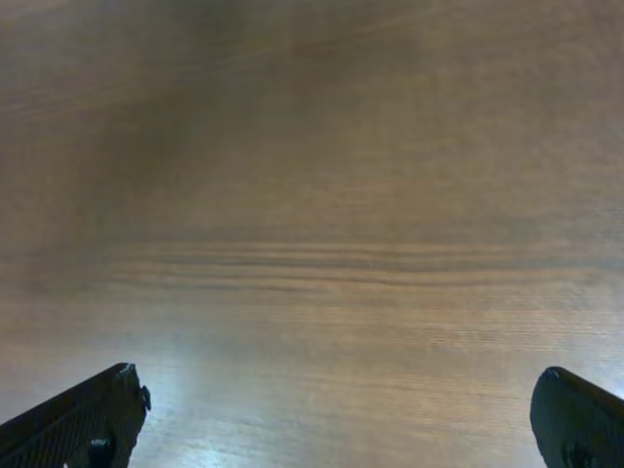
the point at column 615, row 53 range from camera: 0.233 m
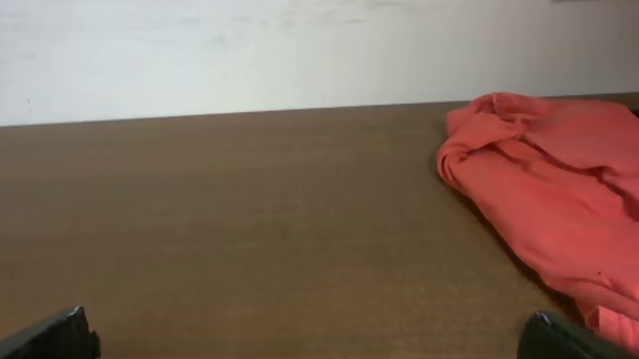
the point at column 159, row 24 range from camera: 0.556 m
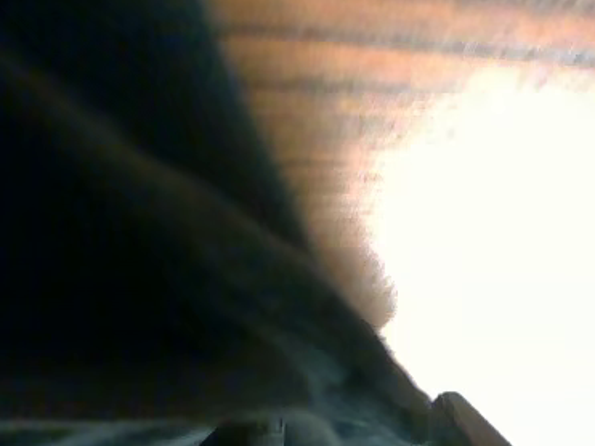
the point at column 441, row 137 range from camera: 0.107 m
